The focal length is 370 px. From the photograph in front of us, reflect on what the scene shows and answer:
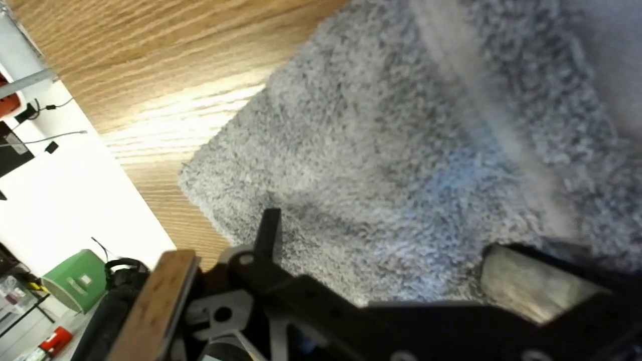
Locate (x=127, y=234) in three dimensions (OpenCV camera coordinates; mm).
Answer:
(-897, 248, 1705)

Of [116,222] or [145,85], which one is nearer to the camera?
[145,85]

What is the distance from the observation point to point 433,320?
0.280 feet

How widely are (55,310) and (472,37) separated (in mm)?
3543

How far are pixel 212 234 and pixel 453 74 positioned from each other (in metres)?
0.17

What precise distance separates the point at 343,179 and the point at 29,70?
124.9cm

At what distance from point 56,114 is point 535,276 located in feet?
5.33

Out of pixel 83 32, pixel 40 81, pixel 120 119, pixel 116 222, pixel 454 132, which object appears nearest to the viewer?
pixel 454 132

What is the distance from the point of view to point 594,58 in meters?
0.09

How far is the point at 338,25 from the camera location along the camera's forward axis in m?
0.11

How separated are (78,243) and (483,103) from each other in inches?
95.46

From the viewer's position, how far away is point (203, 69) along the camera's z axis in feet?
0.50

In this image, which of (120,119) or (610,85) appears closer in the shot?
(610,85)

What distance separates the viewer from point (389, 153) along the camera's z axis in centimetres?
12.4

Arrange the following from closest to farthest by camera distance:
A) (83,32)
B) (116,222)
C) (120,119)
1. (83,32)
2. (120,119)
3. (116,222)

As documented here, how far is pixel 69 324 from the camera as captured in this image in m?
2.53

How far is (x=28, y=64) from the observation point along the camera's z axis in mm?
1029

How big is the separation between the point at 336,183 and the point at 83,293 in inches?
96.83

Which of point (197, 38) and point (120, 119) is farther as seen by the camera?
point (120, 119)

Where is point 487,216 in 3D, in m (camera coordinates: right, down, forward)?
(0.054, 0.011, 0.121)

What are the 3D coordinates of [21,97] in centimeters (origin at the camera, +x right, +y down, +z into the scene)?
(-85.0, -23.8, 104.5)

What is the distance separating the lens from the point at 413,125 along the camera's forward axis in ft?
0.38

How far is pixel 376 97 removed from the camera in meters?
0.12
